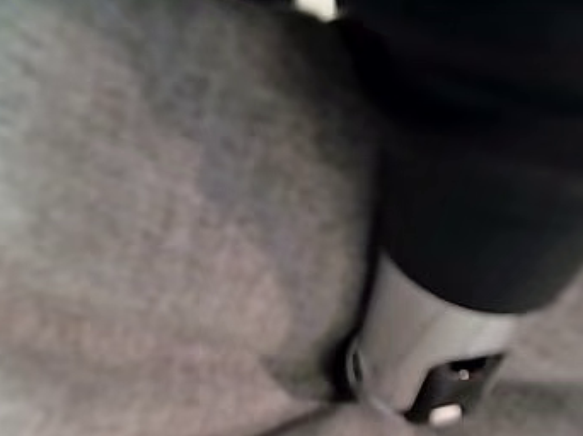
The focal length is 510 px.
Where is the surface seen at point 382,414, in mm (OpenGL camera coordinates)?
(17, -36, -94)

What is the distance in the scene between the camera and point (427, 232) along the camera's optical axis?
0.07 meters

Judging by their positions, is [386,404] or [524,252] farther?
[386,404]

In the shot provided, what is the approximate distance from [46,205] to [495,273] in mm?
64

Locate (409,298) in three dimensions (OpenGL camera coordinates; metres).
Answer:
(0.019, -0.013, -0.080)

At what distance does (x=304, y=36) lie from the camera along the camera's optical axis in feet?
0.26

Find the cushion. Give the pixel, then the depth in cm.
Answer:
(21, 252), 7.4 cm

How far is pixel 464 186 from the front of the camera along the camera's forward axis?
66mm

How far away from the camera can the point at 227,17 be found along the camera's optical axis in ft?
0.26

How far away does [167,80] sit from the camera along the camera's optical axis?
7.6 centimetres

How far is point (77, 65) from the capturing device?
0.07 meters

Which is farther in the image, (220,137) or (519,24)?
(220,137)

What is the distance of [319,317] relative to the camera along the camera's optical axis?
0.09 meters

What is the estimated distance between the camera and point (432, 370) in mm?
85

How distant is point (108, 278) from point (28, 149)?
0.068ft

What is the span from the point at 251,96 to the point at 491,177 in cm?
3.7

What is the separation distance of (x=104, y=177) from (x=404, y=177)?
0.141 feet

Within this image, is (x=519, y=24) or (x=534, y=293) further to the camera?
(x=534, y=293)
